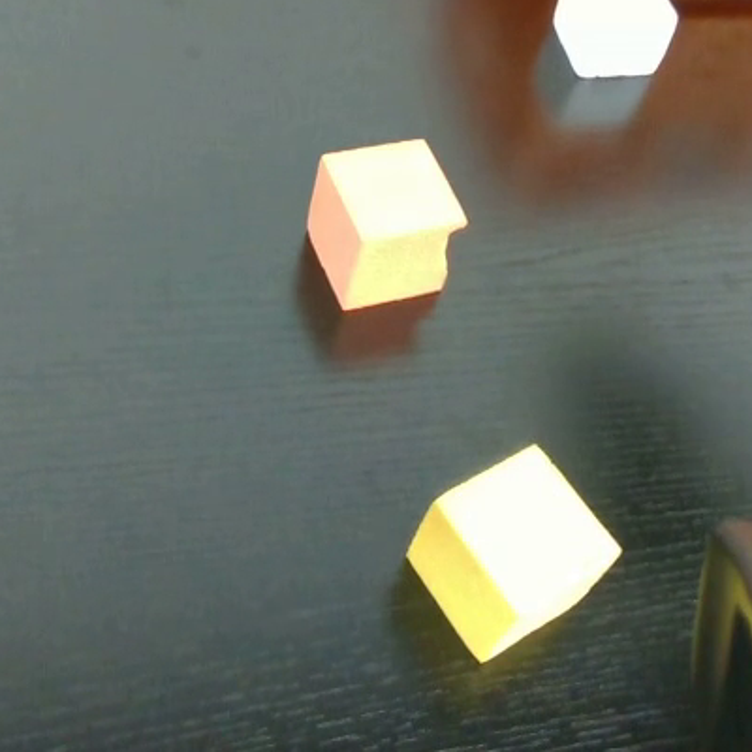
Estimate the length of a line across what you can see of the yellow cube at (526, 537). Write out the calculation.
True size ≈ 5.0 cm
Opposite edges: (435, 599), (583, 500)
Size in pixels = √((583 − 435)² + (599 − 500)²) = 178 px
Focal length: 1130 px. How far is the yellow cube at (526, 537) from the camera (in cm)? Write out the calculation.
Distance from the camera = focal length × true size / size in pixels = 1130 × 5.0 / 178 = 31.7 cm
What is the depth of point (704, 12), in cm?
51.4
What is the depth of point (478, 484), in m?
0.30
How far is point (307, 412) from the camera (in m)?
0.35
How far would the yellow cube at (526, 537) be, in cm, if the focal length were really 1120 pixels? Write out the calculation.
Distance from the camera = focal length × true size / size in pixels = 1120 × 5.0 / 178 = 31.5 cm
